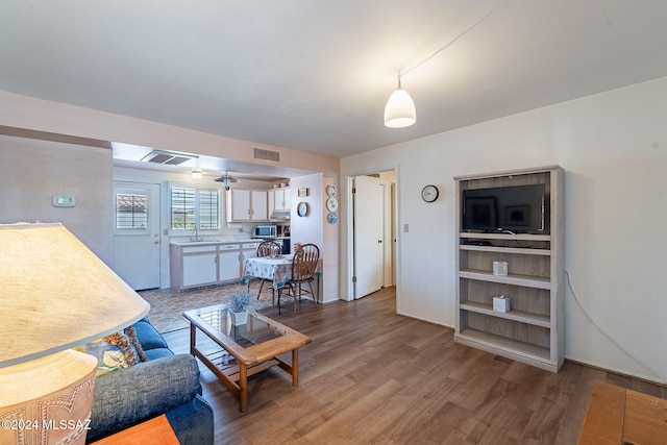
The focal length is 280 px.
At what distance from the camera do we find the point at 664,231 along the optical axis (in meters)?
2.30

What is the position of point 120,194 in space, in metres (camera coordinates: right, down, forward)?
(-4.05, -0.54, 5.42)

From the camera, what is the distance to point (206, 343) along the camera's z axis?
123 inches

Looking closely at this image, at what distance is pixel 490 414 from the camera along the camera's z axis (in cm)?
200

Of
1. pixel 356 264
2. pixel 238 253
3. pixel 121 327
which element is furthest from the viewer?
pixel 238 253

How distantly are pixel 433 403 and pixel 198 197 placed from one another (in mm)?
5997

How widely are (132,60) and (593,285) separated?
13.6 feet

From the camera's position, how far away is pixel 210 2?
143 centimetres

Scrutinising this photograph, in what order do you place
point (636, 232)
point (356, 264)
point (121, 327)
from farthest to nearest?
point (356, 264)
point (636, 232)
point (121, 327)

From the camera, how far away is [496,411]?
2.04 metres

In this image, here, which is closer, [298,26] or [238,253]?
[298,26]

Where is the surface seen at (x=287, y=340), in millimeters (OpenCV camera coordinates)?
(-378, 960, 2322)

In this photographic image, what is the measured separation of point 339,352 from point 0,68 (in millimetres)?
3528

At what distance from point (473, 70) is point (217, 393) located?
10.4ft

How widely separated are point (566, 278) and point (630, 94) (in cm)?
168

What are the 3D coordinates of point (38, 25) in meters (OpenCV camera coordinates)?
(-1.64, -1.09, 1.58)

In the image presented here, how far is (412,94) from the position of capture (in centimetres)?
248

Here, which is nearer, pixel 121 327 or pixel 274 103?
pixel 121 327

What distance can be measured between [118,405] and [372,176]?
492cm

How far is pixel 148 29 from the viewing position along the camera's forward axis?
1.63m

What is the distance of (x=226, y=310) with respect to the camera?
2949mm

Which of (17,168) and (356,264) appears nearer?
(17,168)

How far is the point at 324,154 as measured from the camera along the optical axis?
183 inches
